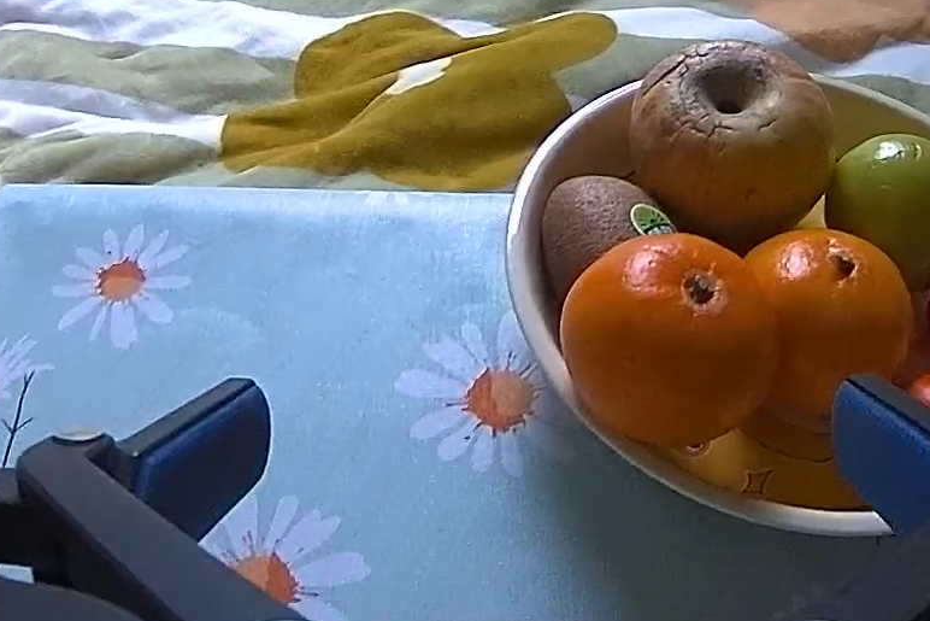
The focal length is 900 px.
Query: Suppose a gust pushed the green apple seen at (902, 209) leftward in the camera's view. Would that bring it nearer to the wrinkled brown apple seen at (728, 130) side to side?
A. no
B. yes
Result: B. yes
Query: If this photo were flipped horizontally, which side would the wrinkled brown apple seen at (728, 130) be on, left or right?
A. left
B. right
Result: A. left
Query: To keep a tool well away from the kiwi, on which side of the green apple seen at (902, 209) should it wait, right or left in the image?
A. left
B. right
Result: B. right
